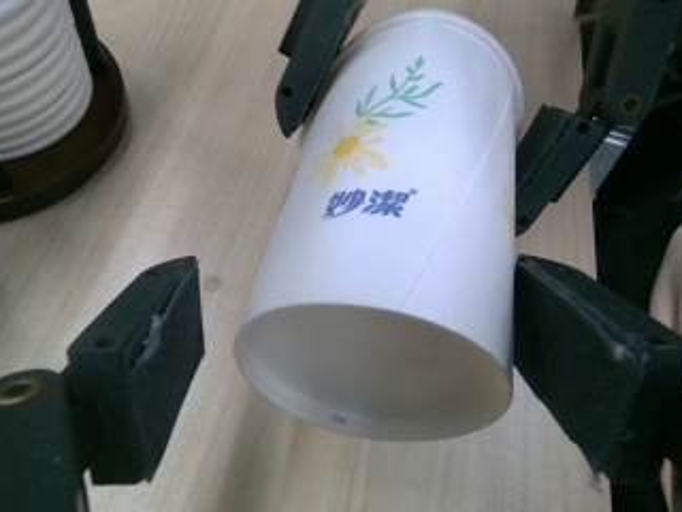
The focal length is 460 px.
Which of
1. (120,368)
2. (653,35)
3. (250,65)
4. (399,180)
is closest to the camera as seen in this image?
(120,368)

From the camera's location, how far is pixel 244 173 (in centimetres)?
19.1

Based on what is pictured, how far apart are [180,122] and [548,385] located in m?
0.175

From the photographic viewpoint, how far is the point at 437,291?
7.5 cm

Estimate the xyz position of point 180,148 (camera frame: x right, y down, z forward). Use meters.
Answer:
(-0.068, -0.045, 0.190)

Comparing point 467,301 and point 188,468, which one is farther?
point 188,468

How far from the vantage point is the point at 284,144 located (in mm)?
203

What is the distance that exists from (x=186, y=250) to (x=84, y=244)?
0.036m

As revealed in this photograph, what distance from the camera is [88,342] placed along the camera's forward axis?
0.064 m

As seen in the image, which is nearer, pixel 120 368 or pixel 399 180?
pixel 120 368

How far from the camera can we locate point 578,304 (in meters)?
0.076

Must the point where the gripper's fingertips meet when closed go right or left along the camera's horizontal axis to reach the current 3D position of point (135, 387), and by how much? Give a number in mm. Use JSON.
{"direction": "left", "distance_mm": 32}

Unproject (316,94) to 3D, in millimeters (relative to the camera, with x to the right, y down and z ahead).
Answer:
(-7, -42, 120)

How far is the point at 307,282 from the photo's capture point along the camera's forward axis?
0.254 ft

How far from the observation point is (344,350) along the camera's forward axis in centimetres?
8.5

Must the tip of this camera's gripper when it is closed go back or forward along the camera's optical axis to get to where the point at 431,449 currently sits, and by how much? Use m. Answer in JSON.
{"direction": "forward", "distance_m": 0.041}

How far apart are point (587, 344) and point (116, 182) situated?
168 mm

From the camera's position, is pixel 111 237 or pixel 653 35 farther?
pixel 111 237

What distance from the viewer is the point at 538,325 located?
85 mm

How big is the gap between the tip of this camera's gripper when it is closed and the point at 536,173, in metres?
0.057

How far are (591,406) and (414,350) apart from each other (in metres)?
0.028

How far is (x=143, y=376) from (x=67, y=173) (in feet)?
0.409

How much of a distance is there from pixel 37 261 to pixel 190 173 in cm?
6.5

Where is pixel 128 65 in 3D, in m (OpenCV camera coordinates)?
(-0.098, -0.088, 0.206)

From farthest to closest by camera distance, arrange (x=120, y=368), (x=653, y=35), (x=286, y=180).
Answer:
1. (x=286, y=180)
2. (x=653, y=35)
3. (x=120, y=368)

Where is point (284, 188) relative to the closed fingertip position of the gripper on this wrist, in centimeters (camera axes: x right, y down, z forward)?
(-2.6, -3.6, 7.8)

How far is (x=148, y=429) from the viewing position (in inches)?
2.78
